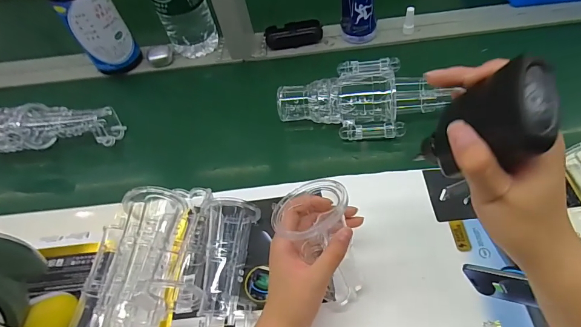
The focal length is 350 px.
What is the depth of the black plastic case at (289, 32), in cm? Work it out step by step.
Edges: (265, 40), (322, 29)
Real size: about 11.7 cm
Apparent size = sqrt((322 - 265)^2 + (40 - 29)^2) = 58 px
Depth = focal length * real size / apparent size = 350 * 11.7 / 58 = 70.6 cm
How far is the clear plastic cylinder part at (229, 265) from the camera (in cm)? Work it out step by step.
Edges: (234, 198), (225, 318)
Real size: about 13.9 cm
Apparent size = sqrt((234 - 225)^2 + (318 - 198)^2) = 120 px
Depth = focal length * real size / apparent size = 350 * 13.9 / 120 = 40.5 cm
